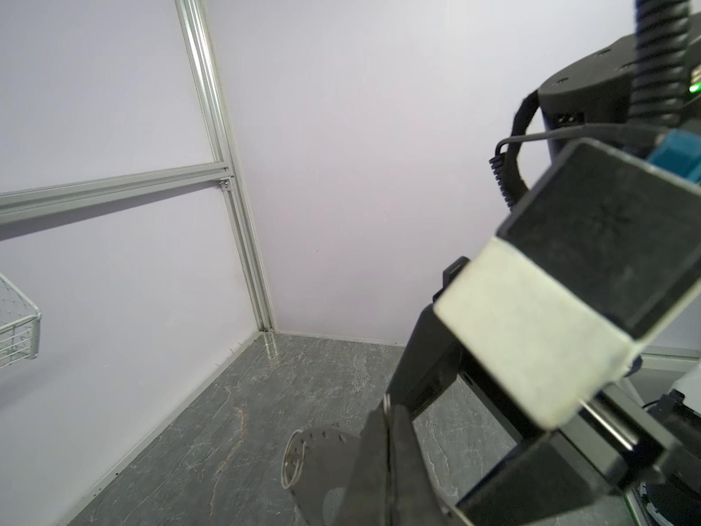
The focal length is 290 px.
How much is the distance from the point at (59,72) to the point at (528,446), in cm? roughly 64.8 cm
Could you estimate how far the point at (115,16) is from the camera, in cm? roughly 50.4 cm
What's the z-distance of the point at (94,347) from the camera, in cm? roughly 50.5 cm
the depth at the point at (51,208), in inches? roughly 16.6 in
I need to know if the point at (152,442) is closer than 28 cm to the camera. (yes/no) no
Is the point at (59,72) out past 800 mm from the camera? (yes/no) no
